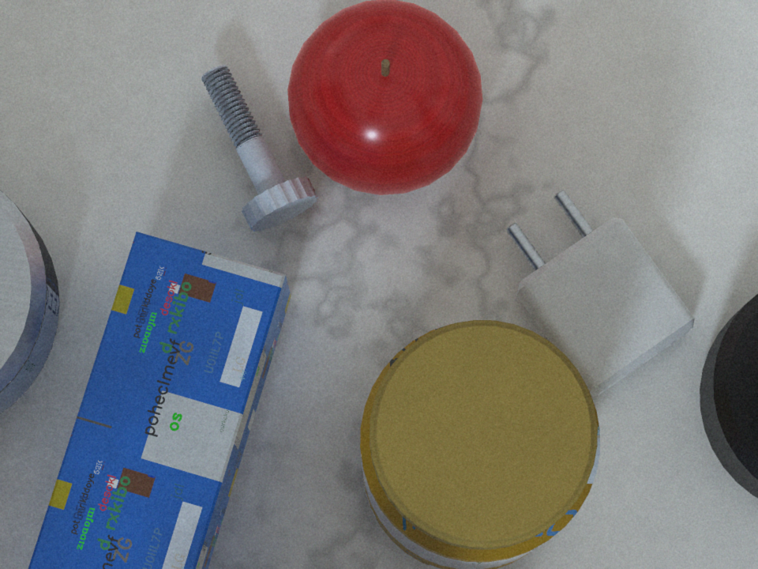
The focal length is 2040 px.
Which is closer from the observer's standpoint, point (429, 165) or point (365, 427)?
point (365, 427)

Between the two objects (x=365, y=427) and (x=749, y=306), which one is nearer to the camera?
(x=365, y=427)

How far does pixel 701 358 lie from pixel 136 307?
18.3 cm

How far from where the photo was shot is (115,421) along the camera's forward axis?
61.4cm

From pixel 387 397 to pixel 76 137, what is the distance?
0.18 metres

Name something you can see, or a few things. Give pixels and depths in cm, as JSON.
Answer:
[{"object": "plug", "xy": [601, 299], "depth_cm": 64.5}, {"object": "jar", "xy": [478, 445], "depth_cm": 53.9}]

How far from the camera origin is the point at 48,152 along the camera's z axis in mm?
670

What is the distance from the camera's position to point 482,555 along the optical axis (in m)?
0.55

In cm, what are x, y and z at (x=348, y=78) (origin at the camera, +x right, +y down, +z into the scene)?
(-0.9, -6.2, 61.7)

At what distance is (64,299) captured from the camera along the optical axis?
661mm

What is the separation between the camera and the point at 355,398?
25.81 inches

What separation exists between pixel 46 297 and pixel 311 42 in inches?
4.49

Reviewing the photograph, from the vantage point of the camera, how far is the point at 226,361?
0.62 meters

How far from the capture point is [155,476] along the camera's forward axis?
61.1 centimetres

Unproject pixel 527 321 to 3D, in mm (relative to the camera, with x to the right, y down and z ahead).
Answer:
(48, 12, 660)

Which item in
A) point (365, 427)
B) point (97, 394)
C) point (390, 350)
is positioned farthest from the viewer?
point (390, 350)

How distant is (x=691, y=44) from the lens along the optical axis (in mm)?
676

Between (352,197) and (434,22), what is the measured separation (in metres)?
0.07
